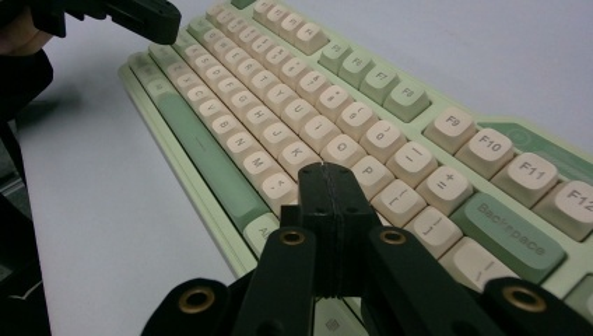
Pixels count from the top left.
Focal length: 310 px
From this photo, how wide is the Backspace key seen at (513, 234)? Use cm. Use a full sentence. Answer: Measured across, the Backspace key seen at (513, 234) comes to 1.7 cm.
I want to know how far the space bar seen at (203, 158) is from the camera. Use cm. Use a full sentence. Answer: From where the picture was taken, the space bar seen at (203, 158) is about 17.0 cm away.
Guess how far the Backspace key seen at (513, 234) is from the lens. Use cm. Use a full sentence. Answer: The camera sees the Backspace key seen at (513, 234) at a depth of 11.4 cm.
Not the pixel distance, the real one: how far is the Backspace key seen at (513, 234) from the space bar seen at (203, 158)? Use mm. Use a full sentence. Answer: As the crow flies, the Backspace key seen at (513, 234) to the space bar seen at (203, 158) is 149 mm.
